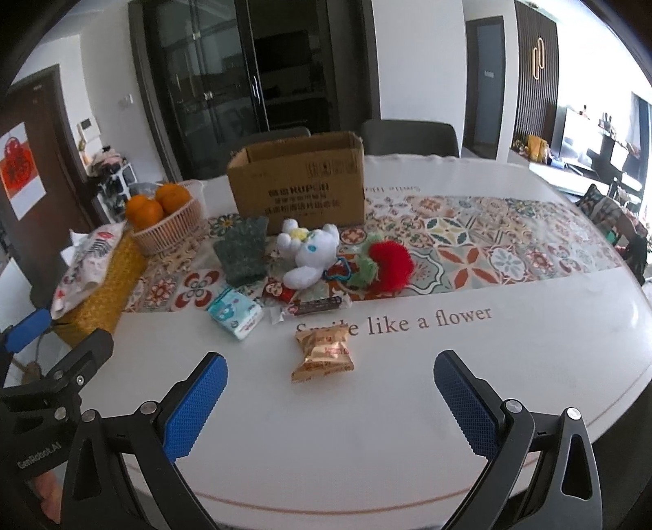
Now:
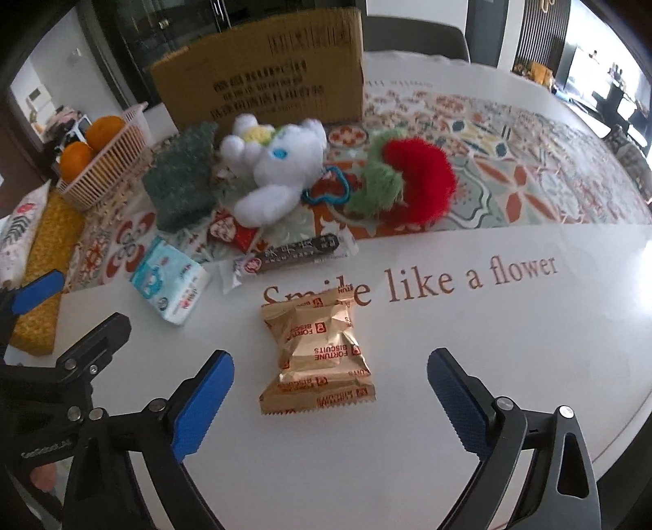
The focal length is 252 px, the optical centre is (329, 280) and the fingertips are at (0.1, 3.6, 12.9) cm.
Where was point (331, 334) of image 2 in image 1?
[333, 342]
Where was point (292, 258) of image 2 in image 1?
[315, 308]
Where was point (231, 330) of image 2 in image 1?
[275, 343]
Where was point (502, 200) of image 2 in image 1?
[452, 275]
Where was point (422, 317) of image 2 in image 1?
[387, 343]
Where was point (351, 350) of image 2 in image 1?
[343, 351]
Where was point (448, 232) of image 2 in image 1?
[408, 297]
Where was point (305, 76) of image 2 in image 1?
[328, 194]
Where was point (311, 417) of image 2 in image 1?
[320, 382]
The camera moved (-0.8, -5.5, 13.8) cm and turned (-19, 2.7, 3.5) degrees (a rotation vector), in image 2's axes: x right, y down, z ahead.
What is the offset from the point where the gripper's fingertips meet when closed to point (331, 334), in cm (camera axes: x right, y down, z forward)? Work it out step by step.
Same point in image 1: (333, 342)
Lens distortion: small
With the camera's turn undone = (333, 342) rotated by (19, -2.7, -3.5) degrees = (322, 257)
Shift in y = 257 - 334 = -77 px
Pixels from centre = 257 - 280 = -23 px
Depth = (focal length × move down - pixels from centre × move ahead) / shift = (252 × (-5.5) - (-23) × 13.8) / (-77) = (-1386 - (-317.4)) / (-77) = -1068.6 / (-77) = 13.9 cm
Right of the camera = (x - centre x) × depth / focal length = (331 - 329) × 13.9 / 252 = 0.1 cm
Down from the camera = (y - centre y) × depth / focal length = (334 - 280) × 13.9 / 252 = 3.0 cm
From the fingertips = (right, down, depth) - fingertips = (0.1, 3.0, 13.9) - (0.1, 3.6, 12.9) = (0.0, -0.6, 1.0) cm
Between the fingers? maybe
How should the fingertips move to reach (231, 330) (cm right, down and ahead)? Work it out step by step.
Same point in image 1: (275, 343)
Lens distortion: small
With the camera's turn undone = (275, 343) rotated by (19, -2.7, -3.5) degrees = (265, 262)
Shift in y = 262 - 330 = -68 px
Pixels from centre = 262 - 280 = -18 px
Depth = (focal length × move down - pixels from centre × move ahead) / shift = (252 × (-5.5) - (-18) × 13.8) / (-68) = (-1386 - (-248.4)) / (-68) = -1137.6 / (-68) = 16.7 cm
Right of the camera ≈ -7.0 cm
Down from the camera ≈ 3.5 cm
From the fingertips = (right, down, depth) - fingertips = (-7.0, 3.5, 16.7) - (0.1, 3.6, 12.9) = (-7.1, -0.1, 3.8) cm
Between the fingers? no
